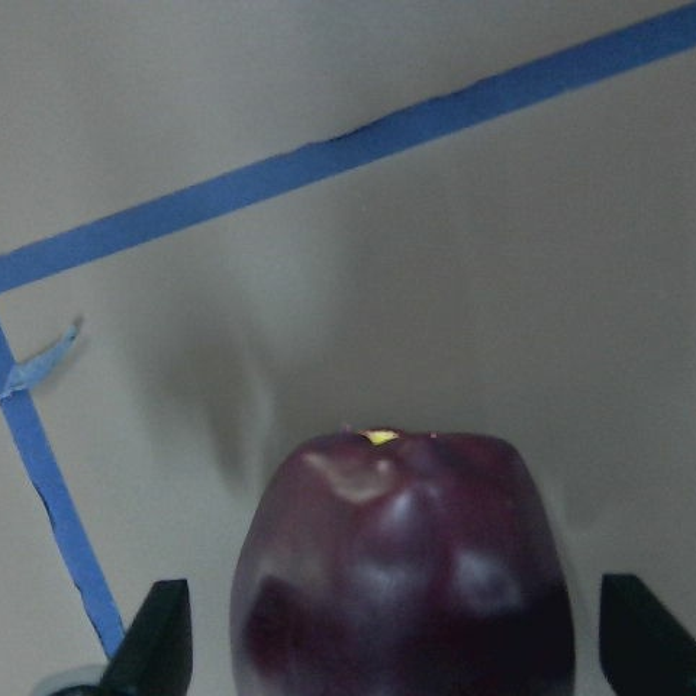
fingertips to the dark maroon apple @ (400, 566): 0.020 m
